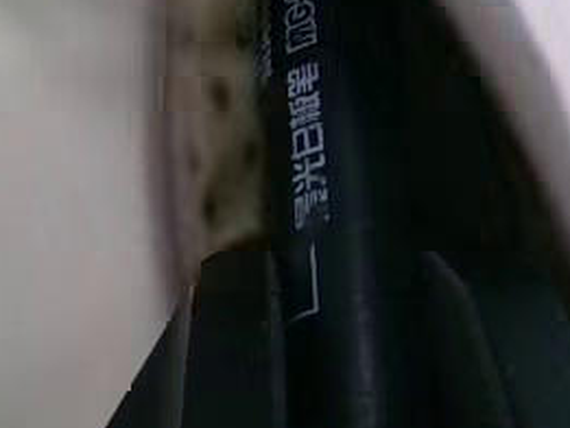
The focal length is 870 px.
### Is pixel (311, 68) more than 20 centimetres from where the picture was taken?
Nope

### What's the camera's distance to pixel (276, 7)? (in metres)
0.105 metres

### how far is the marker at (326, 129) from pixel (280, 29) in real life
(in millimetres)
16 millimetres

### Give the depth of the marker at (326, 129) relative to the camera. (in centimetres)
9.4 centimetres

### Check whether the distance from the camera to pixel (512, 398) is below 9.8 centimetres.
Yep

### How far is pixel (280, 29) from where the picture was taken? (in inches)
4.0 inches

